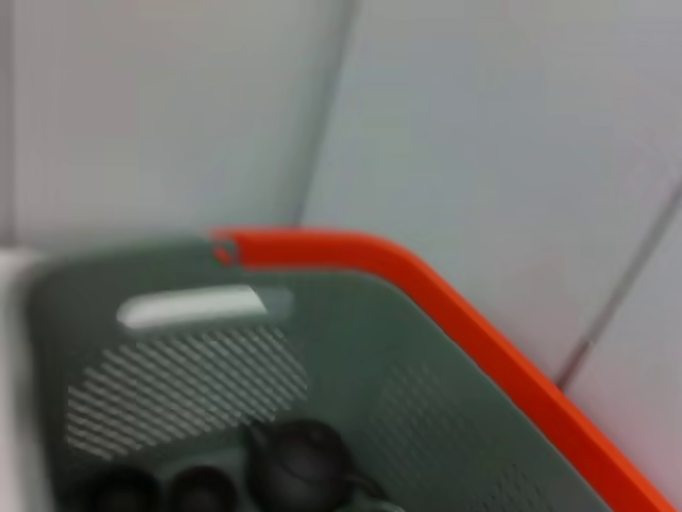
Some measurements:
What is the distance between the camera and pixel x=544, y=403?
363 mm.
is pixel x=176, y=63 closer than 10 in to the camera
Nope.
